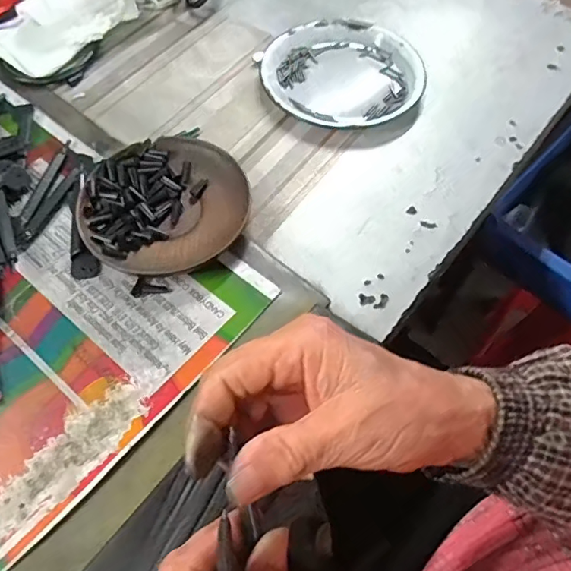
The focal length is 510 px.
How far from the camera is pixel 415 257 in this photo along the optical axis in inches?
13.69

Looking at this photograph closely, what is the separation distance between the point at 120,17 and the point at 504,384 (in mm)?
451

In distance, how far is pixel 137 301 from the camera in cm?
32.6

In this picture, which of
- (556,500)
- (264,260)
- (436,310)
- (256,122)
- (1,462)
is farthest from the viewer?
(436,310)

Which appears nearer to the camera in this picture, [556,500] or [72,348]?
[556,500]

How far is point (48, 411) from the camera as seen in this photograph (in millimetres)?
289

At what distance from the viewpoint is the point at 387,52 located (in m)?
0.458

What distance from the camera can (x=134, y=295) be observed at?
32.7 centimetres

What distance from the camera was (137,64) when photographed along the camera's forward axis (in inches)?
17.90

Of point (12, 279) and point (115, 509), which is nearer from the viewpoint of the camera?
point (115, 509)

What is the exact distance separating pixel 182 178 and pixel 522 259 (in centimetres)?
31.8

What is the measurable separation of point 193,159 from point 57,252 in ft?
0.376

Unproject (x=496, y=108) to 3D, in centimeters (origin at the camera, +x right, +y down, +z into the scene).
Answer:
(18.1, -15.1, 43.6)

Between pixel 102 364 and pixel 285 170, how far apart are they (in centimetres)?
19.2

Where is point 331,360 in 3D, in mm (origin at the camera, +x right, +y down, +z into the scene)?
(19, 31, 212)

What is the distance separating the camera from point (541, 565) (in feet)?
0.967

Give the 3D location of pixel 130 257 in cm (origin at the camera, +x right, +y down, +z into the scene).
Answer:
(-10.1, -1.8, 33.1)

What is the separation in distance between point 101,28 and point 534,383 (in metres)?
0.449

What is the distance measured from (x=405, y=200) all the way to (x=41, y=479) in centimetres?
29.2

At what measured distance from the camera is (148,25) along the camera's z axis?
0.486 meters

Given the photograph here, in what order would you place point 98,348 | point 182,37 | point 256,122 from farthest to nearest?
point 182,37
point 256,122
point 98,348

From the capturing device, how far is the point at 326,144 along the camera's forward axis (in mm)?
402

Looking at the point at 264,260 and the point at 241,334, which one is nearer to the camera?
the point at 241,334
